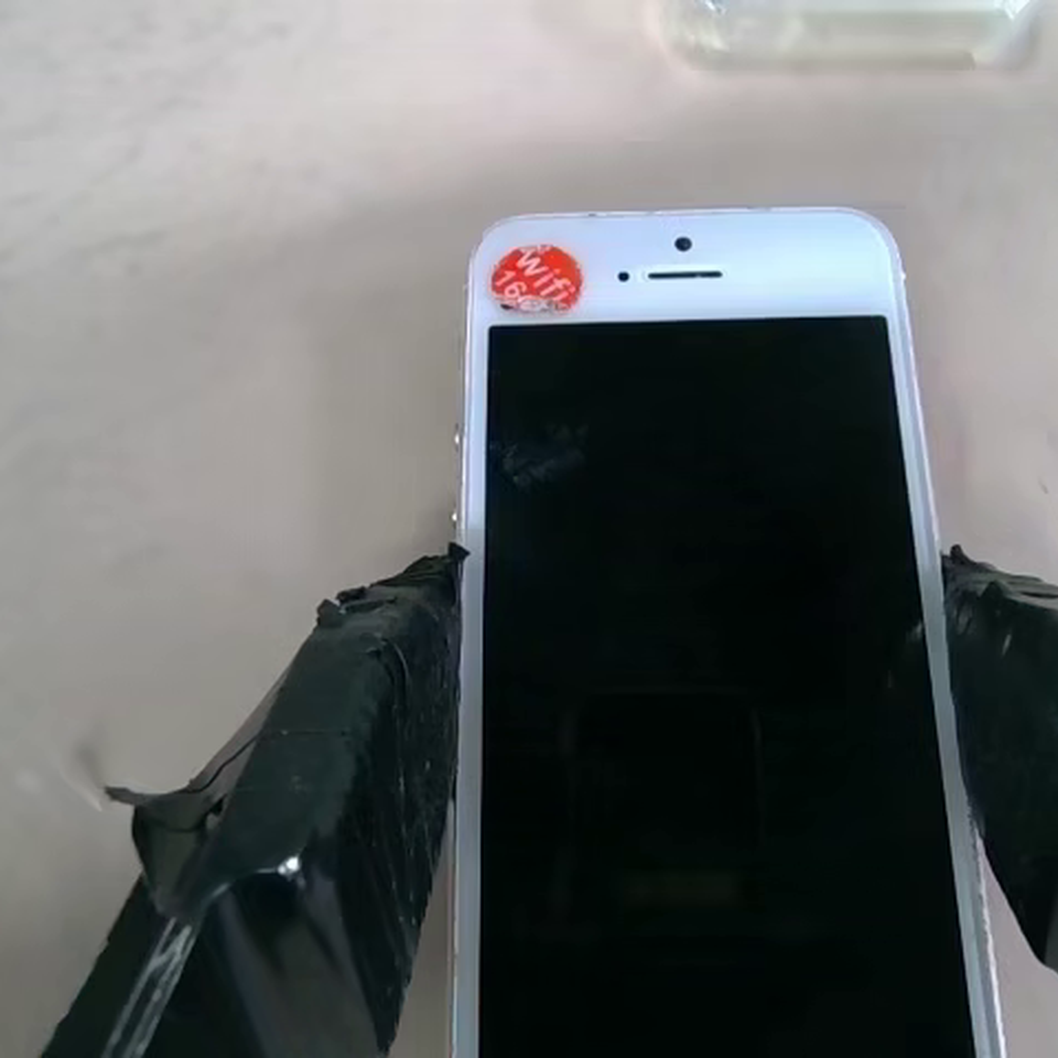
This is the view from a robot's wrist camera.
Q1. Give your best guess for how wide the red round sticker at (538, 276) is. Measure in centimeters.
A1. About 1.1 centimeters across.

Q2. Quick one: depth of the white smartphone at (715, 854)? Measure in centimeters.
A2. It's 9.0 centimeters away.

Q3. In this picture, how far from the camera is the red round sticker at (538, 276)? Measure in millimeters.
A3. I'd estimate 111 millimeters.

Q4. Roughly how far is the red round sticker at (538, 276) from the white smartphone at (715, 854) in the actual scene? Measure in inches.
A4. It's about 2.9 inches.

